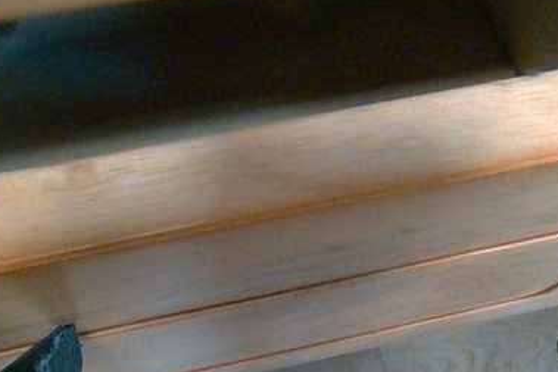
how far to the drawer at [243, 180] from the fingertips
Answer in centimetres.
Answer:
I estimate 3.9 centimetres.
